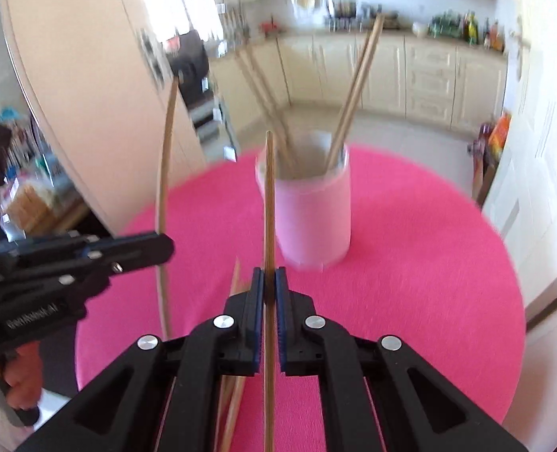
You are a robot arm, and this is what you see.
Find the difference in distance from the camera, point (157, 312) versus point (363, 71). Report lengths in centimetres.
7.3
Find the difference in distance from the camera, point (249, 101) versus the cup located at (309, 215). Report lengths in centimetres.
169.9
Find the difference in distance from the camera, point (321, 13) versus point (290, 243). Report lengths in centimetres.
147.7
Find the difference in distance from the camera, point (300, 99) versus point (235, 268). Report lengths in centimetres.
194.6
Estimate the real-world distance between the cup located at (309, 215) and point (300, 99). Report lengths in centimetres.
238.0
